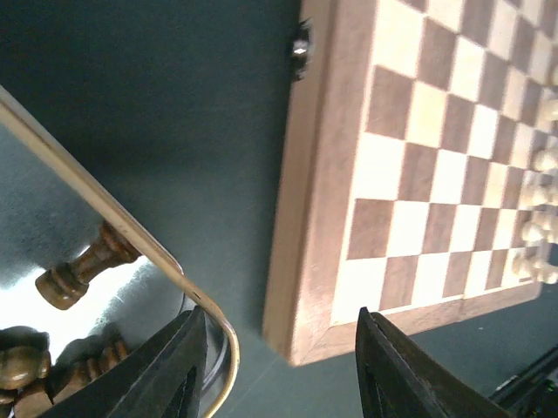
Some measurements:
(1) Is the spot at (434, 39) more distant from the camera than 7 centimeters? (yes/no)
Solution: yes
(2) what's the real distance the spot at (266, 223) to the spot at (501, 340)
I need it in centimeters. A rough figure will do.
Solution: My estimate is 33 centimeters.
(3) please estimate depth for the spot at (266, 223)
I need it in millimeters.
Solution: 166 millimeters from the camera.
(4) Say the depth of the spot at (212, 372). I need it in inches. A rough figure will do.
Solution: Around 6 inches.
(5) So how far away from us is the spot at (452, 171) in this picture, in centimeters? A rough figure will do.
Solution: 20 centimeters.
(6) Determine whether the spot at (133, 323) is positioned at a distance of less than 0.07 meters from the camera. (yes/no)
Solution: no
